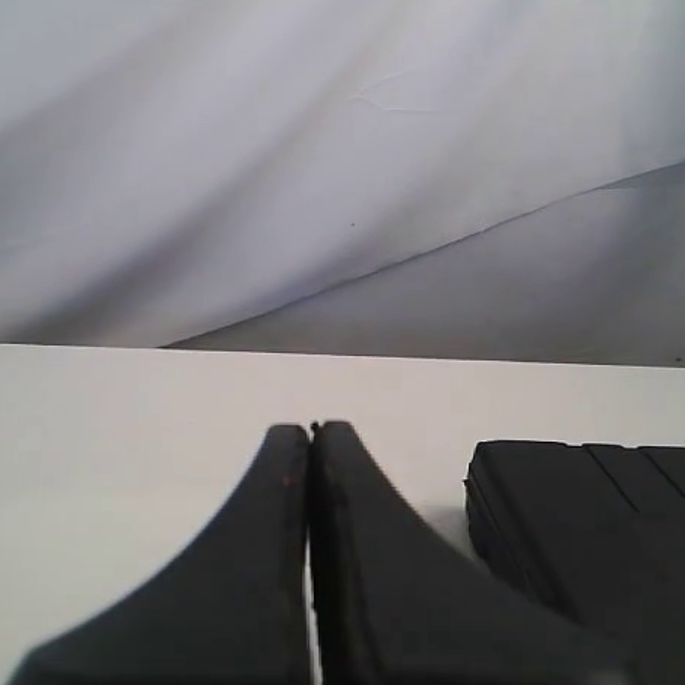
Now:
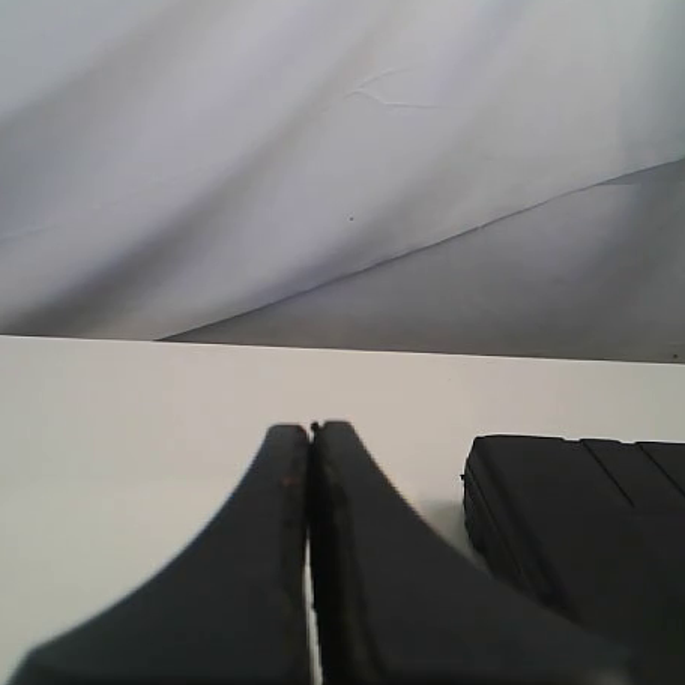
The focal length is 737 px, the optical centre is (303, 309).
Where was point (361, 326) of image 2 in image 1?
[363, 332]
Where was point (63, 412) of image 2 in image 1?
[67, 420]
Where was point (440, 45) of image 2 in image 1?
[440, 51]
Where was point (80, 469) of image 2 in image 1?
[83, 477]
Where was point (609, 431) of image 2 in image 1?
[611, 437]
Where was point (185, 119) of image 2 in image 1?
[186, 127]
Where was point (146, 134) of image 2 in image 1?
[147, 142]
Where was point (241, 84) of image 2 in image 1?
[241, 92]
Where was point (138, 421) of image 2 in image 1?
[141, 428]
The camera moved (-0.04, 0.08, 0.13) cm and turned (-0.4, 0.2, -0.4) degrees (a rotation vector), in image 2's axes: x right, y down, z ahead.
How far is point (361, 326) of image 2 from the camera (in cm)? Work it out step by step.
In image 1: (363, 332)
Lens distortion: small
Without the rotation = (363, 332) rotated by (0.4, -0.2, 0.4) degrees = (360, 327)
Disparity in x = 360 - 361 = -1 px, too small to triangulate
Depth by eye: about 96.0 cm
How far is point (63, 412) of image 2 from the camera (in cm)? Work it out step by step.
In image 1: (67, 420)
Lens distortion: small
Without the rotation = (67, 420) rotated by (0.4, -0.2, 0.4) degrees = (64, 413)
Disparity in x = 64 - 63 = 1 px, too small to triangulate
Depth by eye: about 57.7 cm
